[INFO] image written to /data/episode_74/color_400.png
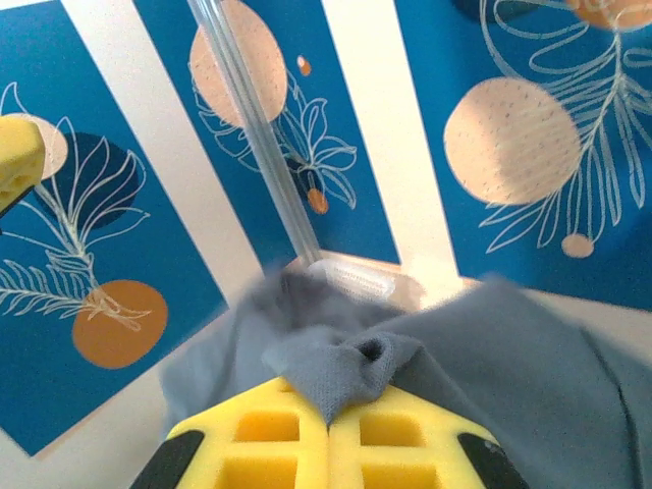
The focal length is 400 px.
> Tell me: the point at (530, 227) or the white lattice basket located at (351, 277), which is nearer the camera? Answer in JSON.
{"result": "point at (530, 227)"}
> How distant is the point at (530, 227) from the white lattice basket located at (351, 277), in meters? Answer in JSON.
{"result_m": 0.410}
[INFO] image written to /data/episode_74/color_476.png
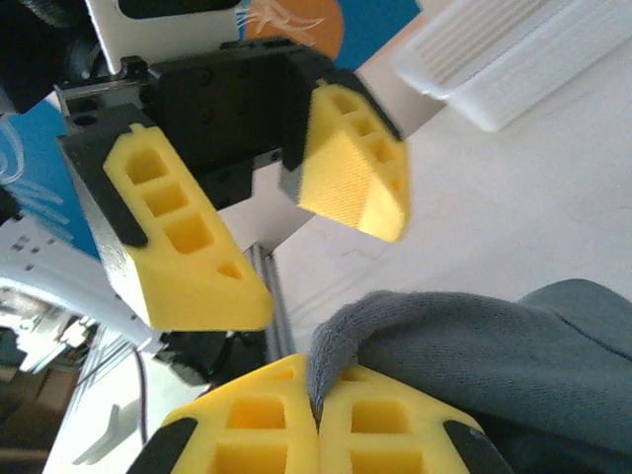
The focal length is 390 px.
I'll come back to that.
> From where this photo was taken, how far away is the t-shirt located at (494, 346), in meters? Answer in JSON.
{"result_m": 0.105}
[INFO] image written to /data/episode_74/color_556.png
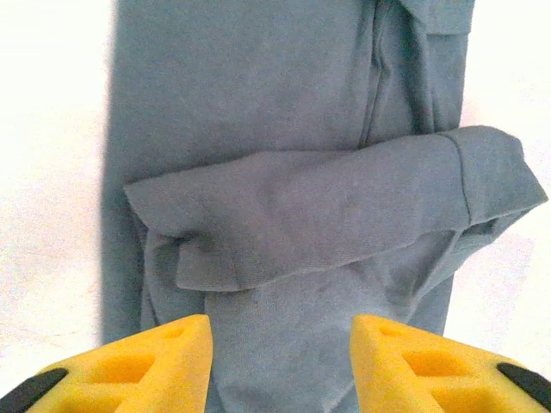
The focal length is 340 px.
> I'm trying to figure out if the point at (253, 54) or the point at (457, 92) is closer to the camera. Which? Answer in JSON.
{"result": "point at (253, 54)"}
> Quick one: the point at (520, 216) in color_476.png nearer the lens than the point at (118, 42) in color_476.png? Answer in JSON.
{"result": false}
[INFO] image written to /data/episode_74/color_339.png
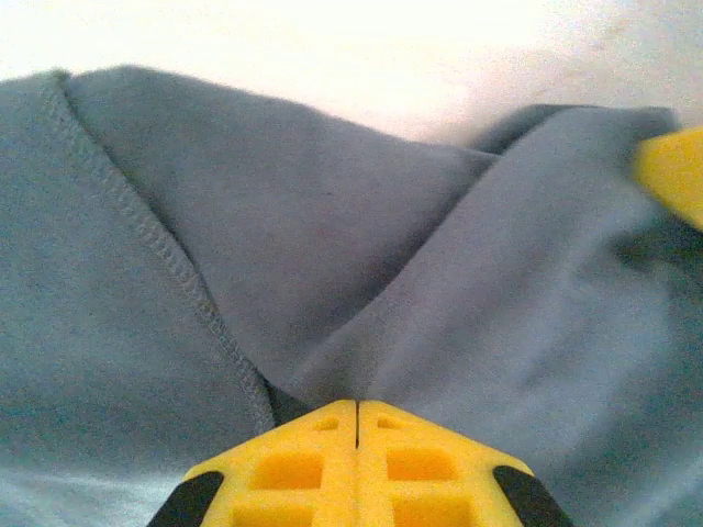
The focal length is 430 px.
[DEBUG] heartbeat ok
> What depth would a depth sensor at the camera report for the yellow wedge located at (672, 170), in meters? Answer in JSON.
{"result_m": 0.136}
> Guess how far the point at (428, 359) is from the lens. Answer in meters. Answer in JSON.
{"result_m": 0.124}
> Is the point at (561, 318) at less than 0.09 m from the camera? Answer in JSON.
{"result": false}
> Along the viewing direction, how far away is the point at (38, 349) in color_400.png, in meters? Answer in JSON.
{"result_m": 0.641}
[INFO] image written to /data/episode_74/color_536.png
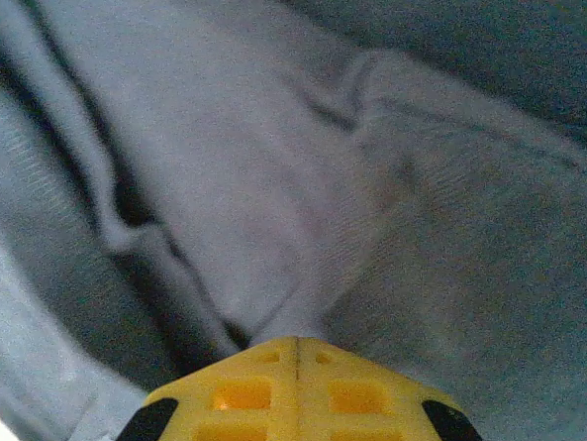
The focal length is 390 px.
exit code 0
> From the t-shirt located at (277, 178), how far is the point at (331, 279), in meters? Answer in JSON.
{"result_m": 0.030}
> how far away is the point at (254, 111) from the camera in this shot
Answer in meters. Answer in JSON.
{"result_m": 0.088}
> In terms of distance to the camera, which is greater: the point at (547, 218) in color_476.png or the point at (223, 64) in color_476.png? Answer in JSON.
{"result": "point at (547, 218) in color_476.png"}
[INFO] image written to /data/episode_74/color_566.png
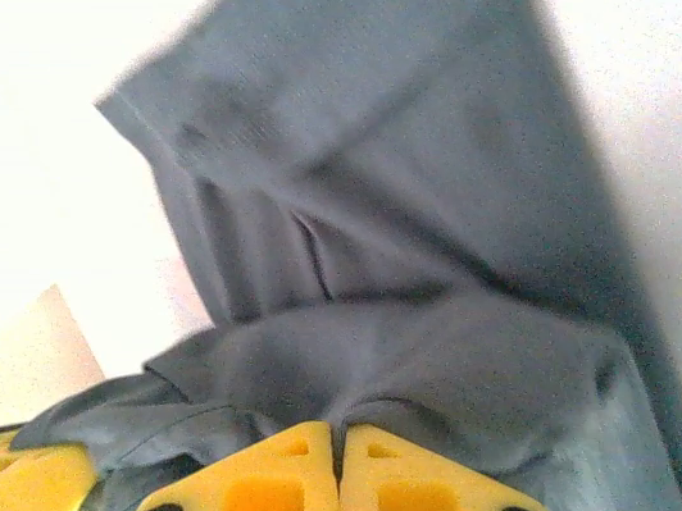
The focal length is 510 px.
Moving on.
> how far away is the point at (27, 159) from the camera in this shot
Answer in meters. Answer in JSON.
{"result_m": 0.437}
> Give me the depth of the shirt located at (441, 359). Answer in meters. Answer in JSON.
{"result_m": 0.126}
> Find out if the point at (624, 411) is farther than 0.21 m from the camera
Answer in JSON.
{"result": false}
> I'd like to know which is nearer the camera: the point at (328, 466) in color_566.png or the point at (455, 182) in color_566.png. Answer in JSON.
{"result": "point at (328, 466) in color_566.png"}
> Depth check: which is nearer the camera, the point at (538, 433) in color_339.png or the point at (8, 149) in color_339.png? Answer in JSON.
{"result": "point at (8, 149) in color_339.png"}
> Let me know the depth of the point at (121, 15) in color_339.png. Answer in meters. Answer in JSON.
{"result_m": 0.129}
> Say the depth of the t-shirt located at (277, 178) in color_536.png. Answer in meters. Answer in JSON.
{"result_m": 0.095}
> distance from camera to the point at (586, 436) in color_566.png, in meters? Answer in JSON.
{"result_m": 0.126}
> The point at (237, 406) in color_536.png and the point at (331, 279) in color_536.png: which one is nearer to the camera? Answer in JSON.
{"result": "point at (237, 406) in color_536.png"}
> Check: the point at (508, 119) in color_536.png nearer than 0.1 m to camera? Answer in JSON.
{"result": true}
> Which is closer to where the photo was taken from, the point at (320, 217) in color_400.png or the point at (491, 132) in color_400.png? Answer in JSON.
{"result": "point at (491, 132) in color_400.png"}
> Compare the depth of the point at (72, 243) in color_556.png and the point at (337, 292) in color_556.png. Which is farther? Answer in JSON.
{"result": "point at (337, 292) in color_556.png"}
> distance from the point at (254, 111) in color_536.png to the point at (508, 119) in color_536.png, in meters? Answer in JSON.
{"result_m": 0.051}
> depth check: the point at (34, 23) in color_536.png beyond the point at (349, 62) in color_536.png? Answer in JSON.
{"result": true}
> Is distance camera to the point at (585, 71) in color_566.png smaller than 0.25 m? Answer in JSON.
{"result": true}
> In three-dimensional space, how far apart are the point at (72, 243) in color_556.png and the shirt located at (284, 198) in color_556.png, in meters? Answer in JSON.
{"result_m": 0.091}
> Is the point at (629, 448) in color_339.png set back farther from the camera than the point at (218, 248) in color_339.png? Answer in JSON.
{"result": true}
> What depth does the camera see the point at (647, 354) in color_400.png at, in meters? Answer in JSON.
{"result_m": 0.521}
